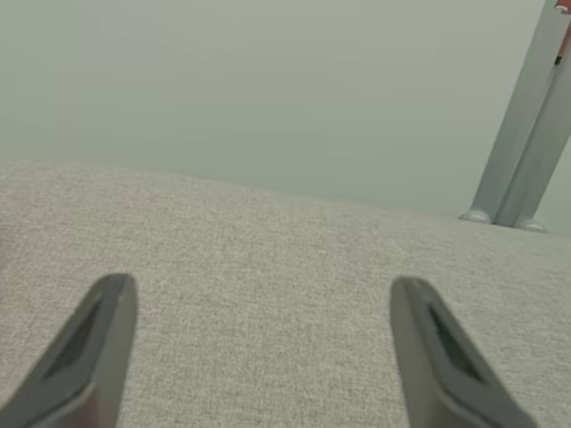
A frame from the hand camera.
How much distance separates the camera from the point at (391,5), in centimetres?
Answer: Depth: 65.5 cm.
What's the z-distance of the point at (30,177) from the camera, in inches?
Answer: Estimated at 15.5 in.
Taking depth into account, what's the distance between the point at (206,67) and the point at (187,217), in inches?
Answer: I'd say 13.9 in.
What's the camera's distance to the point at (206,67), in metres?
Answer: 0.687 m.
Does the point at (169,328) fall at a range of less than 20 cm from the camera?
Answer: no
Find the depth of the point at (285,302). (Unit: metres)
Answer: Roughly 0.306 m.
